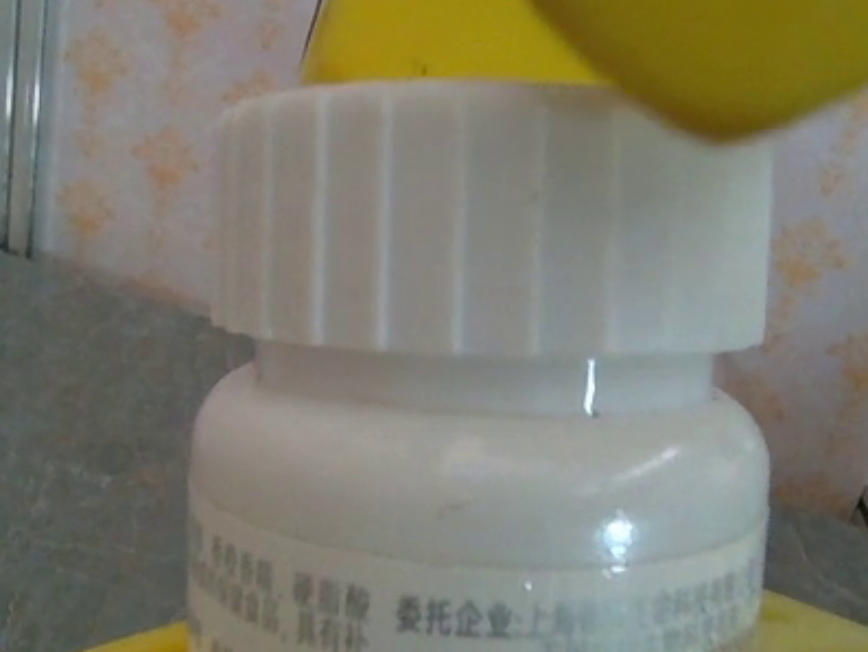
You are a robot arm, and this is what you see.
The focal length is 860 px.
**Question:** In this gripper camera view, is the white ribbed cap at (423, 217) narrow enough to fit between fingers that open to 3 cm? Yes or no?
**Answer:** yes

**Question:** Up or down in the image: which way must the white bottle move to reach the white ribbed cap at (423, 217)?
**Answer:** up

